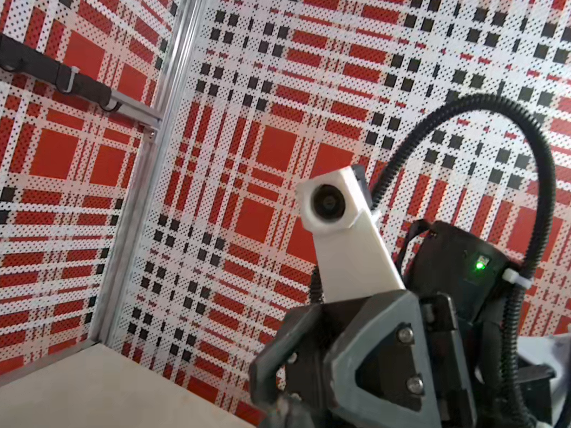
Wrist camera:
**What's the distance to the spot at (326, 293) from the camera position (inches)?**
That's 8.6 in.

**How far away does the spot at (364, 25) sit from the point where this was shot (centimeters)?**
68.6 cm or so.

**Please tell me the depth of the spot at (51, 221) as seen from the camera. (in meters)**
Estimated at 0.619 m.

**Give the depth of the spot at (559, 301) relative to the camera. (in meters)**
That's 0.606 m.

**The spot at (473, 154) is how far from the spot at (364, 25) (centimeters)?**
Looks like 29.5 cm.

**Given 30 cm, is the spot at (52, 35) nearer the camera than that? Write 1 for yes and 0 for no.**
0

